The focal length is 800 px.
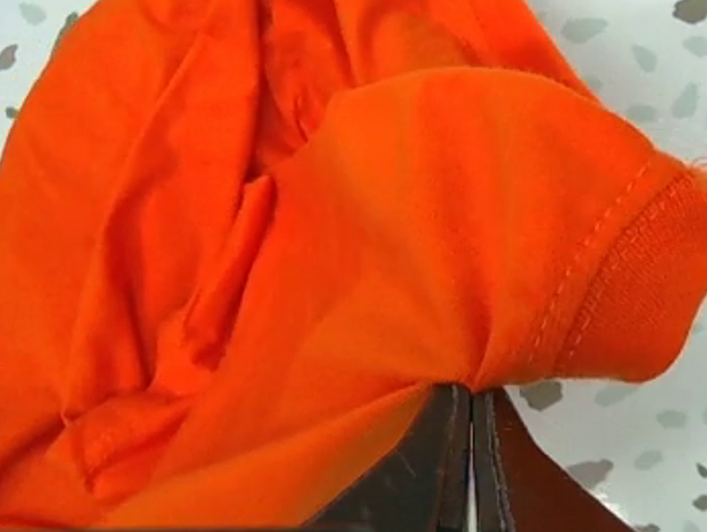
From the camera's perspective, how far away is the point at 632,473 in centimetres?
29.8

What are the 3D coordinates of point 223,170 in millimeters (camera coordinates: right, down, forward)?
(-49, -37, 324)

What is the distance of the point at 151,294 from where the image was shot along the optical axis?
1.079 feet

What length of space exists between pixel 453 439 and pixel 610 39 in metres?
0.24

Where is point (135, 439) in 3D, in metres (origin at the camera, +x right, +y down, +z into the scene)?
(-0.080, 0.065, 0.312)

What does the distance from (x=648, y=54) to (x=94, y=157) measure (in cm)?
22.2

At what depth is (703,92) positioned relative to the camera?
294mm

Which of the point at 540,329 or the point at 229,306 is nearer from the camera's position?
the point at 540,329

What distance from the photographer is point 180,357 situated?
319 millimetres

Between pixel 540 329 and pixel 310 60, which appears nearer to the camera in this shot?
pixel 540 329

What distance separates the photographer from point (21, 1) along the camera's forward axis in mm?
397

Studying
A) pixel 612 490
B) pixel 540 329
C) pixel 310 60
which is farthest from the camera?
pixel 310 60

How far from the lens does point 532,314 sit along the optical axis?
0.15m

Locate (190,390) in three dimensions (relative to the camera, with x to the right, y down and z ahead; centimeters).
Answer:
(-6.1, 4.8, 31.7)

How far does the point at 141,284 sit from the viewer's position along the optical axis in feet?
1.08

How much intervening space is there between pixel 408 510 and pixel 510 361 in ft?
0.22

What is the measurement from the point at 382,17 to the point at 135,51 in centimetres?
10.5

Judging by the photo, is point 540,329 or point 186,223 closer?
point 540,329

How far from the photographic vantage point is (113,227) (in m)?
0.33

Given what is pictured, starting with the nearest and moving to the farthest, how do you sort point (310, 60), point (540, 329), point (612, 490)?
point (540, 329)
point (612, 490)
point (310, 60)

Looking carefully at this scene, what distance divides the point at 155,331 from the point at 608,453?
0.605 ft

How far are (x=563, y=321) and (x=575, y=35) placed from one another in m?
0.19

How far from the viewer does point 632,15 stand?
30.4 centimetres
